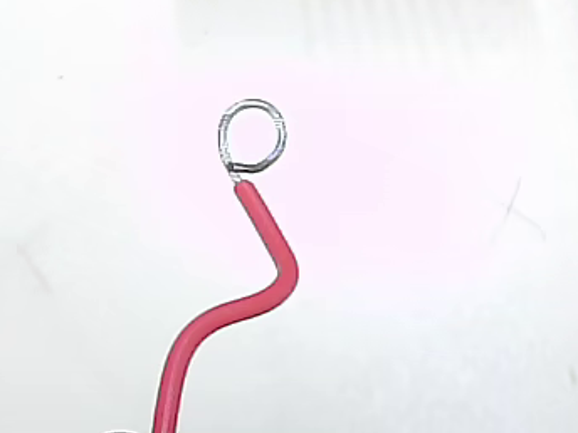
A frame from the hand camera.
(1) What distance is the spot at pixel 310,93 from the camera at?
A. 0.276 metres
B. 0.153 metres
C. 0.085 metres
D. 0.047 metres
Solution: A
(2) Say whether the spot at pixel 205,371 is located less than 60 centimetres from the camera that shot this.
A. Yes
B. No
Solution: A
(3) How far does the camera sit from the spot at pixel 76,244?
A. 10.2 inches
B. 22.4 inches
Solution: A
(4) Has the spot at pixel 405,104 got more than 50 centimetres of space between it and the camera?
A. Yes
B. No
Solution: B
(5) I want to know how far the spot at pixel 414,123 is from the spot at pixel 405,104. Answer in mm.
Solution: 5 millimetres
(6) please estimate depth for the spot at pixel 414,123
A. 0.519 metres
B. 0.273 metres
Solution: B
